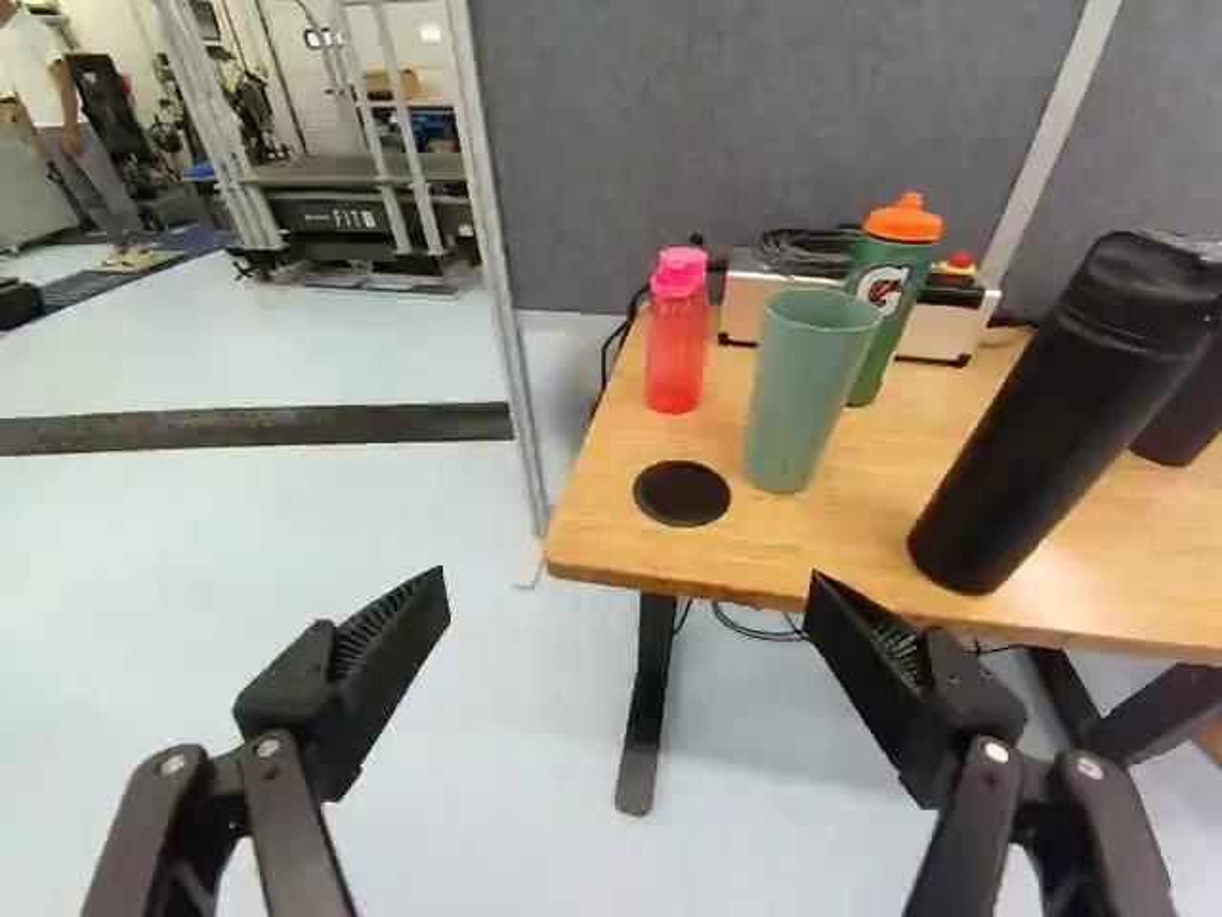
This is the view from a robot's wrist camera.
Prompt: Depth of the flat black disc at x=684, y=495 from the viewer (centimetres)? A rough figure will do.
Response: 43 centimetres

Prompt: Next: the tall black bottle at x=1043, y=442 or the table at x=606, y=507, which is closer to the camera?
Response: the tall black bottle

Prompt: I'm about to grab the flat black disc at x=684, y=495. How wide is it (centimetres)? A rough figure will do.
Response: 9 centimetres

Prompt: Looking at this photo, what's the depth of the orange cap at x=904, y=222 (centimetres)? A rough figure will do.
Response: 44 centimetres

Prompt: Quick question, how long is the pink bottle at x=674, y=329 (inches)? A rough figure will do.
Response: 7 inches

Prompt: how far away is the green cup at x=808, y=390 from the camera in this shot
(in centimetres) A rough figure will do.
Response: 36 centimetres

